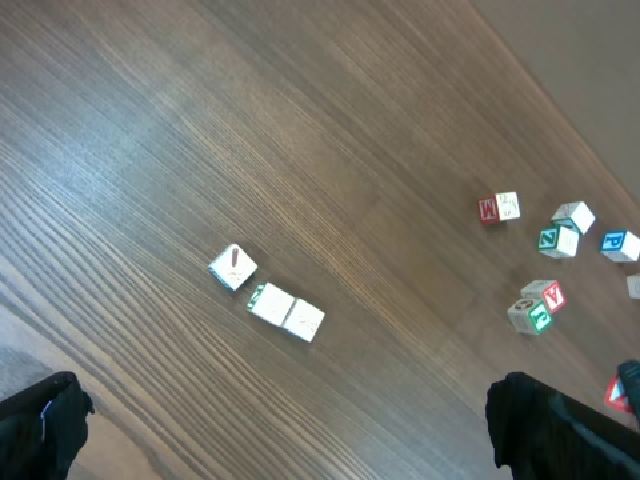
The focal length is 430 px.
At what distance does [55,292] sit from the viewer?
1.151 ft

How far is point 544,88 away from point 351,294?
384 millimetres

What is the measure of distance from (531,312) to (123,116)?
474 millimetres

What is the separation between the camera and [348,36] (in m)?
0.477

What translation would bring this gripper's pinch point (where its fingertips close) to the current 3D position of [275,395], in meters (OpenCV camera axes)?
(-0.037, 0.115, 0.318)

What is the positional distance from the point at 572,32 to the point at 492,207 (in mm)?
305

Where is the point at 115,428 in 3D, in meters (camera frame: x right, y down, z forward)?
(-0.176, 0.162, 0.359)

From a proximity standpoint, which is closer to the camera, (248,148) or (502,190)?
(248,148)

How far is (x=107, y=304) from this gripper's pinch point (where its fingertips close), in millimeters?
324

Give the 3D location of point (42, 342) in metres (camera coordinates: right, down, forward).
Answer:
(-0.231, 0.085, 0.344)

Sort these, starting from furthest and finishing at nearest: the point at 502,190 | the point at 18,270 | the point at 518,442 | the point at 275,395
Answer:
the point at 502,190 > the point at 275,395 > the point at 18,270 > the point at 518,442

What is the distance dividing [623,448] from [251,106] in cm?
41.5

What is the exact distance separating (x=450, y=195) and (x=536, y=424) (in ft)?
1.460

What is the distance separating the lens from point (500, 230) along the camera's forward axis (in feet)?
1.739

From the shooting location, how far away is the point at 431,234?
1.619 ft

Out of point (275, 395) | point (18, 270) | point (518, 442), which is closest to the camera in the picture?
point (518, 442)

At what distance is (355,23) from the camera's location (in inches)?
18.97

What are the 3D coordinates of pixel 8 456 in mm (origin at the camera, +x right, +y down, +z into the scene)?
(-52, 36, 68)

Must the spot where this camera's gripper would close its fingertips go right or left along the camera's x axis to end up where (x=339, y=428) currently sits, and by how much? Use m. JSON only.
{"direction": "right", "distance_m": 0.025}

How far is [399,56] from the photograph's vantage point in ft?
1.638

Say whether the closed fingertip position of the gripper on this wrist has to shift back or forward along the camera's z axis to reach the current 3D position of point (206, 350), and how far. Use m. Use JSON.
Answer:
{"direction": "forward", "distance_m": 0.297}

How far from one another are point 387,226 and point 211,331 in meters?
0.214

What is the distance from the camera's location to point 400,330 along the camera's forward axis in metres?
0.468

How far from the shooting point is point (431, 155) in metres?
0.503

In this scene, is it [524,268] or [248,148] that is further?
[524,268]

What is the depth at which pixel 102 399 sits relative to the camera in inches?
14.06
